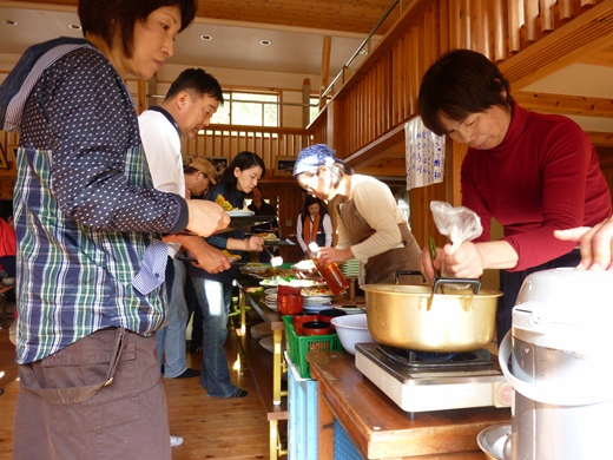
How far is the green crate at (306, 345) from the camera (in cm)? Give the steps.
Edge pixels: (283, 316), (310, 378)
True span ~ 24.3 cm
Span in the image = sqrt((310 - 283)**2 + (378 - 316)**2) = 68 px
Focal length ~ 440 px
Depth = focal length * true span / span in the image = 440 * 24.3 / 68 = 157.2 cm
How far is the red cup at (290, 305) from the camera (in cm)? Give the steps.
Edge pixels: (277, 304), (303, 304)
True span ~ 11.1 cm
Span in the image = 303 - 277 = 26 px
Depth = focal length * true span / span in the image = 440 * 11.1 / 26 = 187.8 cm
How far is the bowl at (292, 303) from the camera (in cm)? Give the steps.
Edge pixels: (277, 304), (303, 304)
True span ~ 11.2 cm
Span in the image = 303 - 277 = 26 px
Depth = focal length * true span / span in the image = 440 * 11.2 / 26 = 189.5 cm
